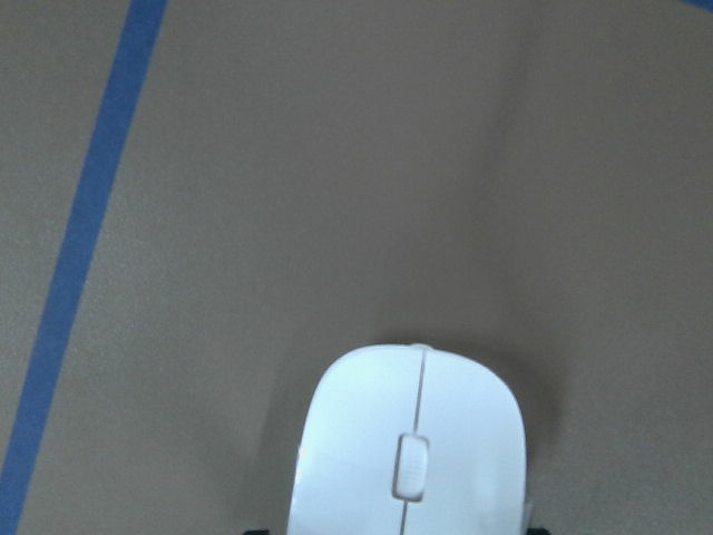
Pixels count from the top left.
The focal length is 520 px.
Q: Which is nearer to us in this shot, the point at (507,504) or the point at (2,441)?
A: The point at (507,504).
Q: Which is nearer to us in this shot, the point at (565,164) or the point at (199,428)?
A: The point at (565,164).
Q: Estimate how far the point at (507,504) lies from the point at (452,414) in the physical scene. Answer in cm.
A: 2.6cm.
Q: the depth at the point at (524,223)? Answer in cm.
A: 14.8cm.
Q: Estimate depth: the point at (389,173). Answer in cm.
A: 15.0cm.
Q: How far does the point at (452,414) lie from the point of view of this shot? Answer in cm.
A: 13.5cm.
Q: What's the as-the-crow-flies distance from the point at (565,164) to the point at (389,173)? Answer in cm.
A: 4.9cm.
